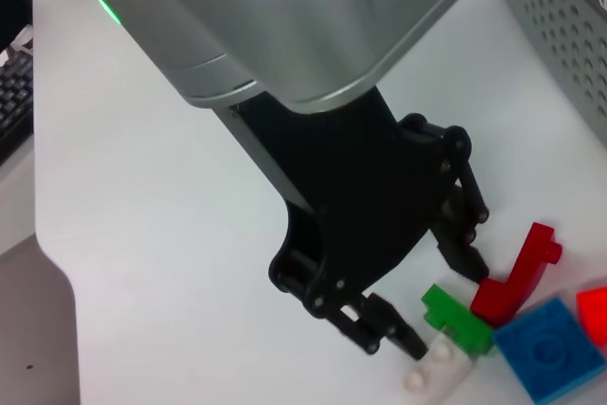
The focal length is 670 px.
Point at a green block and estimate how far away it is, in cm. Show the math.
Pixel: (458, 317)
Opposite edges: (423, 297), (491, 348)
Apparent size = sqrt((491 - 423)**2 + (348 - 297)**2) = 85 px
Real size ~ 3.4 cm
Distance = focal length * real size / apparent size = 670 * 3.4 / 85 = 26.8 cm
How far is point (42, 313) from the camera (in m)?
0.80
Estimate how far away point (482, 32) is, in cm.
37.5
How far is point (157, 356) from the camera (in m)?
0.33
